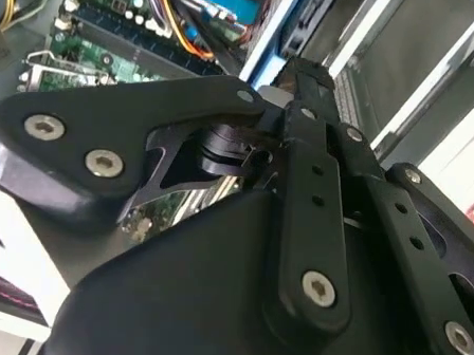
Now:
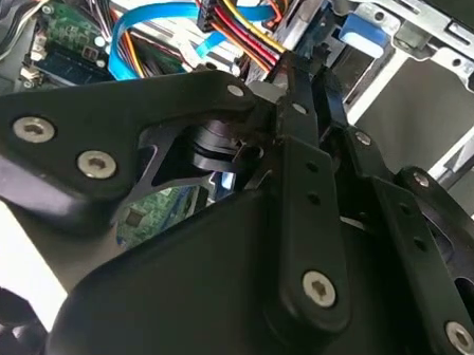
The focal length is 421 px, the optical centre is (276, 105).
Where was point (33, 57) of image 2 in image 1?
[67, 7]
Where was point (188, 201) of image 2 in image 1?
hidden
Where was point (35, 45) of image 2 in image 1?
out of view
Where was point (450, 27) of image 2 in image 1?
out of view
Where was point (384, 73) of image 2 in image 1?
out of view
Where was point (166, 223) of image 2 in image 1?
hidden
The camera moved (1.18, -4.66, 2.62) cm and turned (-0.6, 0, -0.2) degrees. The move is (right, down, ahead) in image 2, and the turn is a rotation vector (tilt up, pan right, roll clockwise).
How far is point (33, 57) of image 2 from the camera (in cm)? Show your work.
Match in image 1: (67, 7)
Lens distortion: small
With the camera's turn undone = (67, 7) rotated by (0.6, 0, 0.2) degrees = (67, 2)
Parallax in y = 2 - 57 = -55 px
Pixels from centre = 2 - 105 = -103 px
Depth = (focal length * move down - pixels from centre * move ahead) / parallax = (421 * (-4.66) - (-103) * 2.62) / (-55) = (-1961.86 - (-269.86)) / (-55) = -1692 / (-55) = 30.8 cm
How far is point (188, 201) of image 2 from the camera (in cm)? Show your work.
Match in image 1: hidden, so can't triangulate
Depth by eye ≈ 36.1 cm
